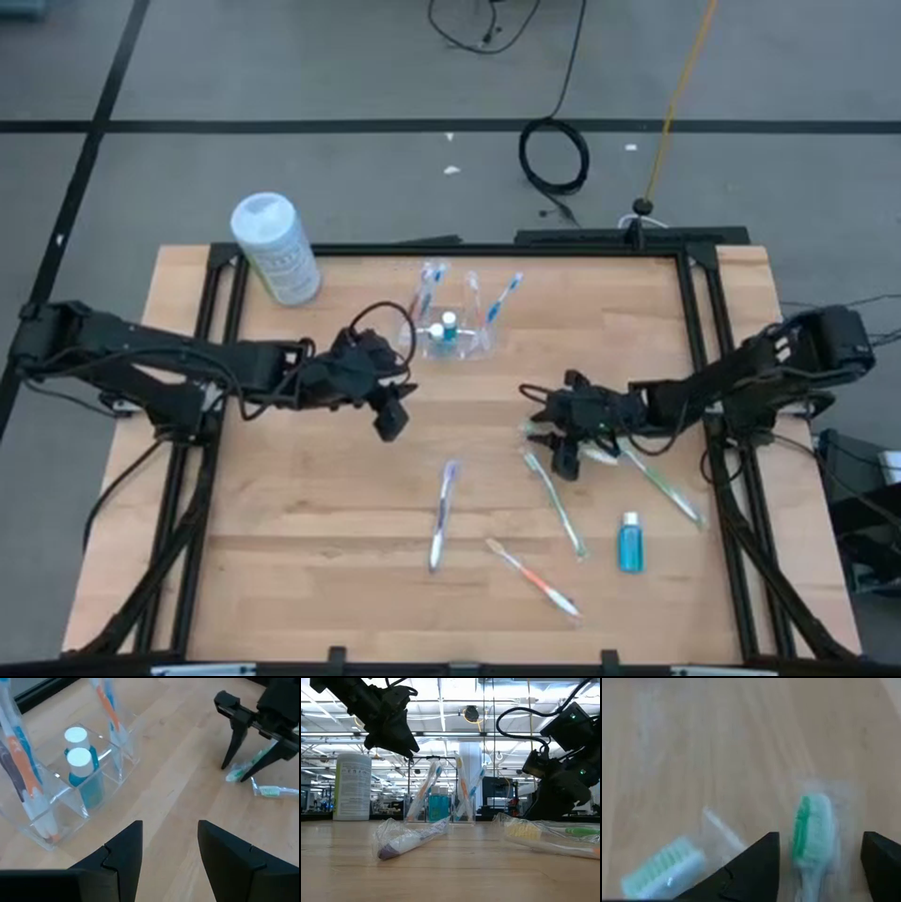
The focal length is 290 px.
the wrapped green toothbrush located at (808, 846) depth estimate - 10 centimeters
